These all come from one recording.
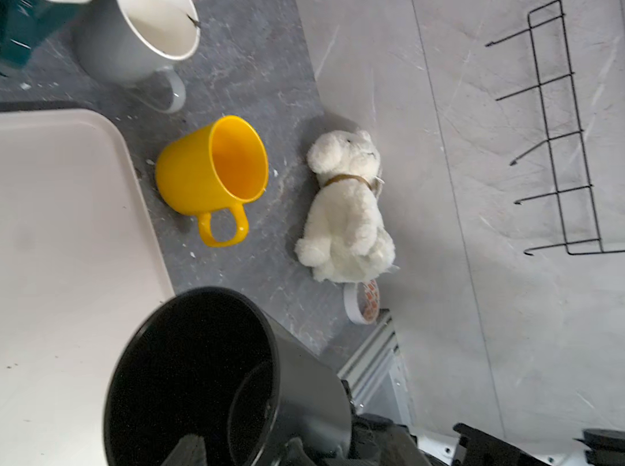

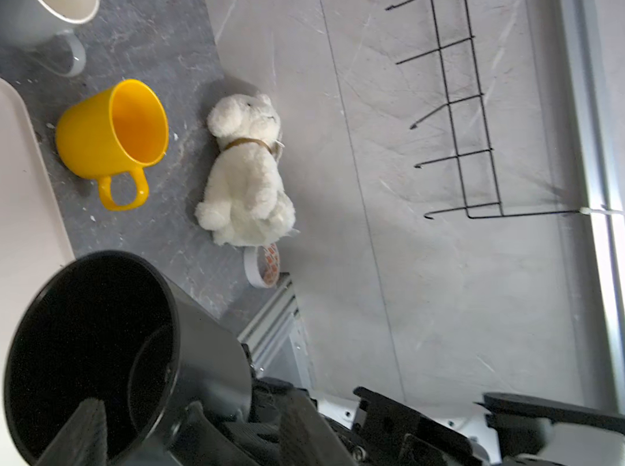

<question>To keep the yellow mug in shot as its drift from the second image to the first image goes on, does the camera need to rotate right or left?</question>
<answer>right</answer>
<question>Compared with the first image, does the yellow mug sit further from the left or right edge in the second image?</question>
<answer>right</answer>
